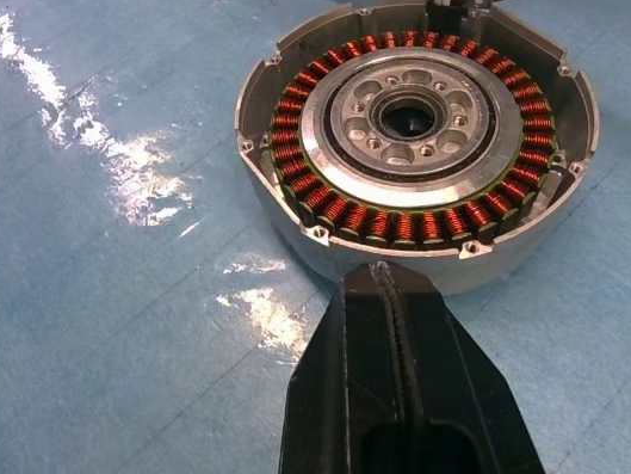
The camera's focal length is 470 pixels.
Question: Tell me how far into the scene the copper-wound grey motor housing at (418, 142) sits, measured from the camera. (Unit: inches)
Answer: 5.0 in

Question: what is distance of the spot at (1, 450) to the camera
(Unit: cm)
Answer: 13.3 cm

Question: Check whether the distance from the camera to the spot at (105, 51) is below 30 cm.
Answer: yes

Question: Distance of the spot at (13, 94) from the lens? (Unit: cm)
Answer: 20.2 cm

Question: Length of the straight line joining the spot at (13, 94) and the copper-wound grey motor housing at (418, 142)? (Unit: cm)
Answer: 17.9 cm

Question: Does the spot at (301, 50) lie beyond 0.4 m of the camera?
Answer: no

